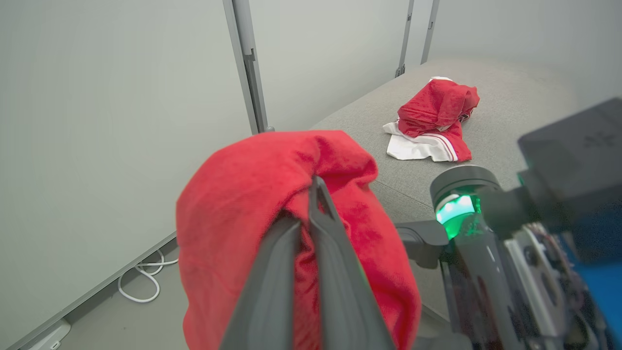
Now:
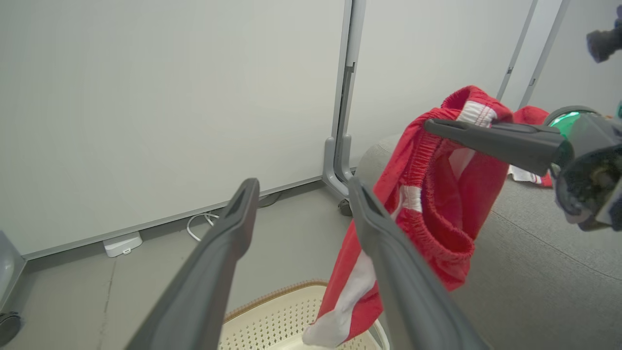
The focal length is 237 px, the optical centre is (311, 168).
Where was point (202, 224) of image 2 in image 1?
[136, 279]
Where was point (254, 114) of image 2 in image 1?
[149, 143]
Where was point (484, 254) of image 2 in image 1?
hidden
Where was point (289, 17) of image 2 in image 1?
[150, 14]
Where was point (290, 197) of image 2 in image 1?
hidden
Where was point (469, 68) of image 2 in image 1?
[372, 24]
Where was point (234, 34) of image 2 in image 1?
[79, 56]
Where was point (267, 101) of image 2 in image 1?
[159, 124]
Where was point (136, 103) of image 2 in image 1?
out of view
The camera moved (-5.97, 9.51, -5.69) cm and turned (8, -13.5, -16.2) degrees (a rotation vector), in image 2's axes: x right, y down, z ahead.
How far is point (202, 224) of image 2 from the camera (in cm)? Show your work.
Same point in image 1: (136, 279)
Lens distortion: too large to triangulate
Depth ≈ 78.7 cm
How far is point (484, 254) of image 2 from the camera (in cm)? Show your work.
Same point in image 1: hidden, so can't triangulate
Depth ≈ 38.0 cm
